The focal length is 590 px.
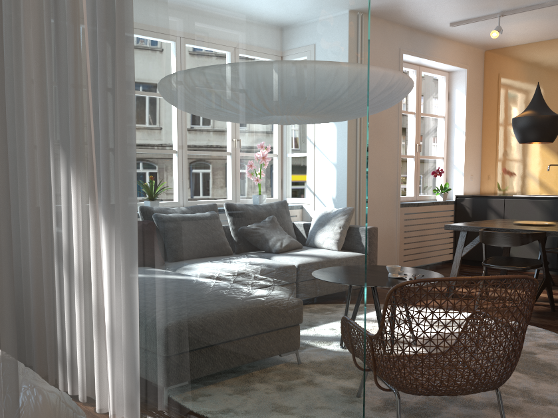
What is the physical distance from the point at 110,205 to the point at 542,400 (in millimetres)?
2271

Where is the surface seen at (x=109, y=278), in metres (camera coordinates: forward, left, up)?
(2.48, 0.73, -0.30)

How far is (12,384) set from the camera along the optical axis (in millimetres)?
952

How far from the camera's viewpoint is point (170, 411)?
2.40m

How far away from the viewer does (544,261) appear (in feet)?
15.7

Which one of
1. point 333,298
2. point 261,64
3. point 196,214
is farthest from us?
point 196,214

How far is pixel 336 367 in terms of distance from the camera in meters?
1.75

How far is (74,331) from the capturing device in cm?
107

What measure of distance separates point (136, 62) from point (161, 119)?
0.31 metres

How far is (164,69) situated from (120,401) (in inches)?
53.2

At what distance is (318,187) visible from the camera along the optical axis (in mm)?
1774

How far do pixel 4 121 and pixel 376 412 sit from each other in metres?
2.28

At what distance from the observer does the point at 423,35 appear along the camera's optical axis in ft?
23.0

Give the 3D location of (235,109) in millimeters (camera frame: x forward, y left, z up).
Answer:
(2030, 149, 341)

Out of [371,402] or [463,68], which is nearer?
[371,402]

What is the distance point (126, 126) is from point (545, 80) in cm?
657

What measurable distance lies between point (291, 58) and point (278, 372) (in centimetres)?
101

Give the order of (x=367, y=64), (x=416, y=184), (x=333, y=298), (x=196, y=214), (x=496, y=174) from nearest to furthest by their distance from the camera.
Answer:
(x=367, y=64) → (x=333, y=298) → (x=196, y=214) → (x=416, y=184) → (x=496, y=174)

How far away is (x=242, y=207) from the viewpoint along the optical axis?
6.64 ft

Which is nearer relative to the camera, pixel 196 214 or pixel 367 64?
pixel 367 64

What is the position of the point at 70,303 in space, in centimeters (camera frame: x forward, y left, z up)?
(105, 38, -17)

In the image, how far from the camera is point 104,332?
104cm

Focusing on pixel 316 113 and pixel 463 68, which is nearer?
pixel 316 113
